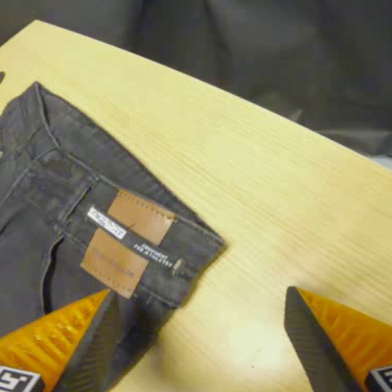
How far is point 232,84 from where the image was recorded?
3.051 ft

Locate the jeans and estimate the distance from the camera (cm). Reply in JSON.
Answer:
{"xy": [18, 237], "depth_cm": 24.2}

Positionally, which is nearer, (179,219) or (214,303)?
(214,303)

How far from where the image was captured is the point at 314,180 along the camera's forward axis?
19.0 centimetres

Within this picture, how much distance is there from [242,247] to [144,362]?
9.6 cm

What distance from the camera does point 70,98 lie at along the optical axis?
0.312m

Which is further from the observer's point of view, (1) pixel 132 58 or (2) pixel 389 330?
(1) pixel 132 58

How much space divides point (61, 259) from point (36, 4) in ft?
1.896

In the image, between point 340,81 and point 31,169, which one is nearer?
point 31,169

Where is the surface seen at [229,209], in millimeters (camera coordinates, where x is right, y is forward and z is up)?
(20, 200, -9)

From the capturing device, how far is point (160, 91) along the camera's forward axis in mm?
270

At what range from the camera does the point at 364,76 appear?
781 millimetres

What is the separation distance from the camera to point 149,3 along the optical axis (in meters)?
0.604

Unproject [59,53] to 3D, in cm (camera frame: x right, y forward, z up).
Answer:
(-18.4, 37.8, 20.9)

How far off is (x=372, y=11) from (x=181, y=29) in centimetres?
47.1

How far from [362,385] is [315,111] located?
1.039 m

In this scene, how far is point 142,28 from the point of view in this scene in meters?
0.641

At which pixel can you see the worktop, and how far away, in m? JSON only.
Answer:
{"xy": [281, 192], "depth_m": 0.194}

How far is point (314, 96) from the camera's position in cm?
92.5
